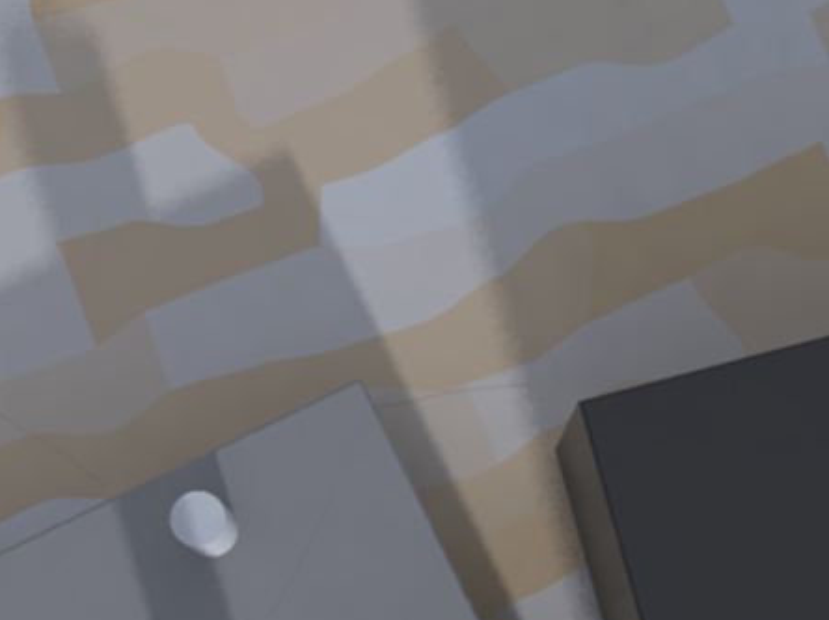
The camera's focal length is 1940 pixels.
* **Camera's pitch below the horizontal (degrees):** 78
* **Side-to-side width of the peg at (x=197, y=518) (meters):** 0.007
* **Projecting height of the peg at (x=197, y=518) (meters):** 0.017
